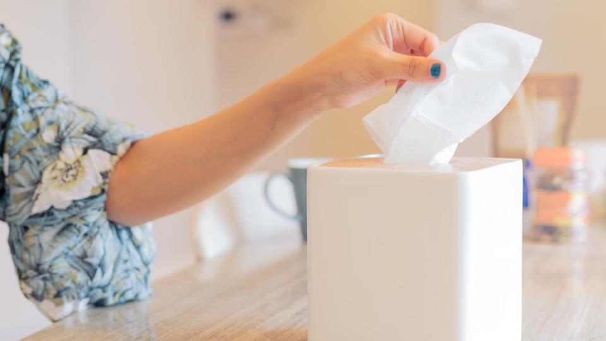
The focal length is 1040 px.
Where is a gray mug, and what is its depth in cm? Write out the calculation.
Position in the image: (298, 189)
Edge pixels: (300, 158), (303, 240)
Size in the image = sqrt((303 - 300)^2 + (240 - 158)^2) = 82 px
True size: about 10.8 cm
Depth = focal length * true size / size in the image = 1040 * 10.8 / 82 = 137.0 cm
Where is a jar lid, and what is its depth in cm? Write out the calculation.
Position in the image: (559, 157)
Edge pixels: (533, 157), (586, 157)
Size in the image = 586 - 533 = 53 px
True size: about 7.2 cm
Depth = focal length * true size / size in the image = 1040 * 7.2 / 53 = 141.3 cm
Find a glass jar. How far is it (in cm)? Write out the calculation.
Position in the image: (560, 195)
Edge pixels: (558, 240), (563, 147)
Size in the image = sqrt((563 - 558)^2 + (240 - 147)^2) = 93 px
True size: about 12.7 cm
Depth = focal length * true size / size in the image = 1040 * 12.7 / 93 = 142.0 cm
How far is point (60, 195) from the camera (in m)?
1.077
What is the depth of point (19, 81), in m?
1.119
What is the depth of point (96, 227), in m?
1.100
